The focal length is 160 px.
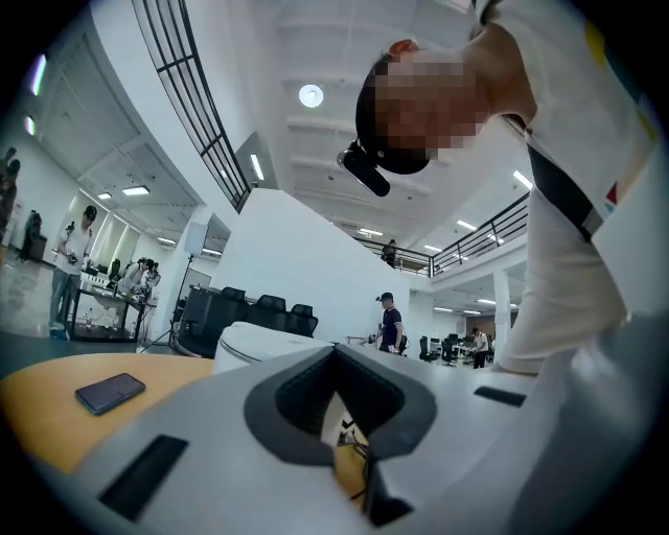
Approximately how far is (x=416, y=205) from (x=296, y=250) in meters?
6.009

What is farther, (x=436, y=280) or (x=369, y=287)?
(x=436, y=280)

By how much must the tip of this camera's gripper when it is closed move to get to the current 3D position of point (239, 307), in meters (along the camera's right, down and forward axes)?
(-1.362, 0.506, 1.940)

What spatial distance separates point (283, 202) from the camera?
3.697m

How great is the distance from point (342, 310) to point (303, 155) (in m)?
5.724

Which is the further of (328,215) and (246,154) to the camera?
(328,215)

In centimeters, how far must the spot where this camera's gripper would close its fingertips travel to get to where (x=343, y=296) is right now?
316.6

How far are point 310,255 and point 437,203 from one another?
18.620ft

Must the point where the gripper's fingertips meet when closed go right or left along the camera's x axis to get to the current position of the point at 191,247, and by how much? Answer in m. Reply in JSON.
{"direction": "left", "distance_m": 1.989}

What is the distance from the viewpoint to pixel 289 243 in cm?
339.6

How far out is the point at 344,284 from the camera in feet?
10.830

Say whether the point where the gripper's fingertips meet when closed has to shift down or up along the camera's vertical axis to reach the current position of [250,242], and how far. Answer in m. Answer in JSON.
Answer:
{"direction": "up", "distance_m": 0.640}

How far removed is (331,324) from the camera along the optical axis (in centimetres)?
303.7

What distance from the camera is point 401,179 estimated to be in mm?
5416

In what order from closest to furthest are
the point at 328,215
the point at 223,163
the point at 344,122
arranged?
the point at 223,163 < the point at 344,122 < the point at 328,215

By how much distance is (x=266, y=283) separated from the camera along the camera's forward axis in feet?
10.170

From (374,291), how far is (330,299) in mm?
976

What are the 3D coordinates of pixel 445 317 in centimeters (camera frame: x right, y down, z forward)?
(561.3, 242.2, 679.5)

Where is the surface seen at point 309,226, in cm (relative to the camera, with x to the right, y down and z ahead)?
(-55.9, -100.0, 358.7)

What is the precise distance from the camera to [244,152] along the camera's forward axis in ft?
13.464

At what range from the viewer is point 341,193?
6.765m

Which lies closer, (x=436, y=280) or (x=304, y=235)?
(x=304, y=235)

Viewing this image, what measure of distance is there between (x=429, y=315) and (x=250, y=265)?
6.785 metres

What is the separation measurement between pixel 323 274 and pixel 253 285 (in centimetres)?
148.4

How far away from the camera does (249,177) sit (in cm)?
516.2

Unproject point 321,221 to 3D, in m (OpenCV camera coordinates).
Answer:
(-0.298, -1.148, 3.667)

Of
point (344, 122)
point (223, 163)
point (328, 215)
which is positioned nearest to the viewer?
point (223, 163)
